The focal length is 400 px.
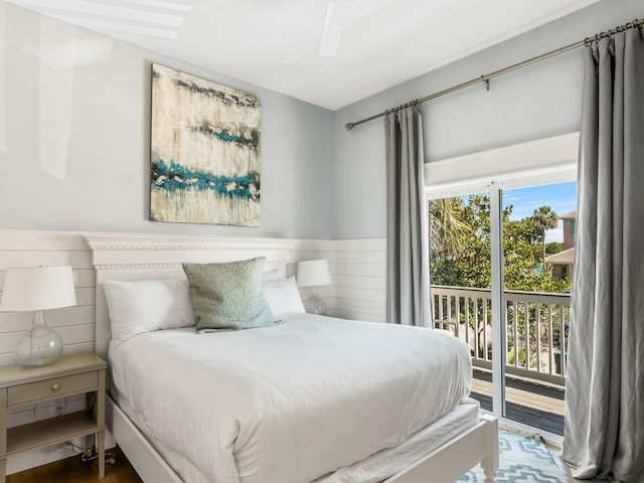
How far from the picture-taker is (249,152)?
340 cm

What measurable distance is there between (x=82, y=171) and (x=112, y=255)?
1.89ft

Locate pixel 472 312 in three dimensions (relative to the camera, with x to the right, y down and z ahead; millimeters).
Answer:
(1168, 551, 3100)

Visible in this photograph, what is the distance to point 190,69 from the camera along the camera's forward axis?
10.2ft

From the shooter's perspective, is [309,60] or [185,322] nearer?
[185,322]

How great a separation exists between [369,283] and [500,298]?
1.16 m

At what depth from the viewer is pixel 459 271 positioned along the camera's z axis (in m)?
3.16

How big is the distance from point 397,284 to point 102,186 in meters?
2.34

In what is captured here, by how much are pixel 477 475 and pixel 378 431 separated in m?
1.04

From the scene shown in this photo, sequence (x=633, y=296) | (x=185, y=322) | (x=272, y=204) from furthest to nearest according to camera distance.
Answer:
(x=272, y=204)
(x=185, y=322)
(x=633, y=296)

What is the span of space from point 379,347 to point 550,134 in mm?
1819

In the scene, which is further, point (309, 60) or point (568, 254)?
point (309, 60)

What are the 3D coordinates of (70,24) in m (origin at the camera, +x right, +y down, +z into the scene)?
(-1.62, -1.40, 2.57)

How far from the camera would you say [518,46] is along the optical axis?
108 inches

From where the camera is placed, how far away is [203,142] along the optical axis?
123 inches

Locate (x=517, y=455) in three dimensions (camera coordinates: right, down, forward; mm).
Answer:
(1172, 1280, 2391)

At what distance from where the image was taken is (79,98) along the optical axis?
2604 millimetres

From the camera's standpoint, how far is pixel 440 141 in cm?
319

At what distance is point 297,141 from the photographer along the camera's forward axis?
381 centimetres

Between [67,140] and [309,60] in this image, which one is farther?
[309,60]

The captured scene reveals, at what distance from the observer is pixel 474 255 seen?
10.1 feet

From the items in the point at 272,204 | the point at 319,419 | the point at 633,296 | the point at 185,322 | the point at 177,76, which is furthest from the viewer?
the point at 272,204

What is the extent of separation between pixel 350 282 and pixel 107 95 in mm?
2510
